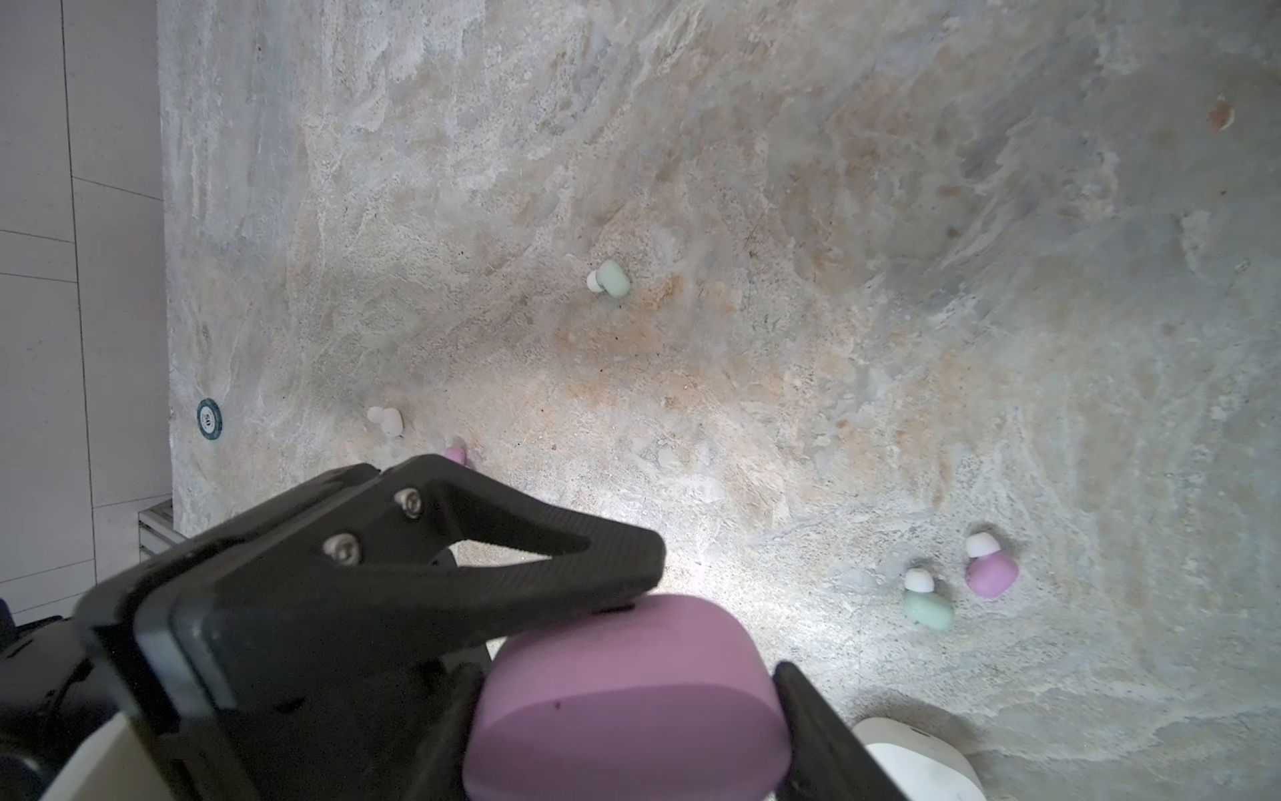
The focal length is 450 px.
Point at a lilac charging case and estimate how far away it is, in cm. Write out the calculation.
Location: (629, 705)
Endpoints: (480, 697), (777, 697)
Size in pixels = 777 − 480 = 297 px
Physical size ≈ 5.2 cm
Depth = focal length × physical size / size in pixels = 450 × 5.2 / 297 = 7.9 cm
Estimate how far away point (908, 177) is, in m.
0.21
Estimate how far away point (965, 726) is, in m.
0.23
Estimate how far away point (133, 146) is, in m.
0.48
